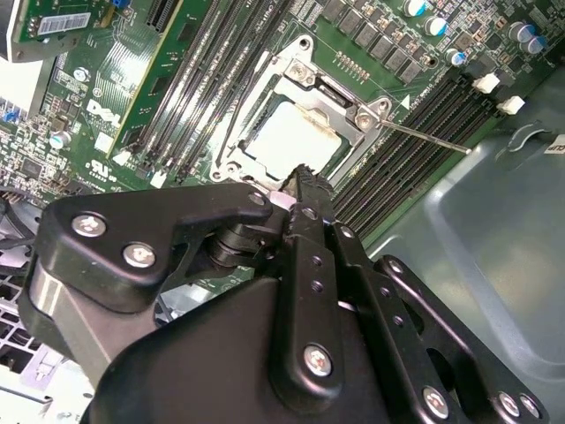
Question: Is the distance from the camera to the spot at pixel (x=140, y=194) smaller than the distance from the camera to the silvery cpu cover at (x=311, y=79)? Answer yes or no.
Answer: yes

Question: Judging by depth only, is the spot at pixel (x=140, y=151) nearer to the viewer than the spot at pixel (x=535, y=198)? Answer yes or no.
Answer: no

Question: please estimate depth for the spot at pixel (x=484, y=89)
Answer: Around 17.5 centimetres.

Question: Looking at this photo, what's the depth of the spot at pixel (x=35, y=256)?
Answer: Around 6.9 centimetres.

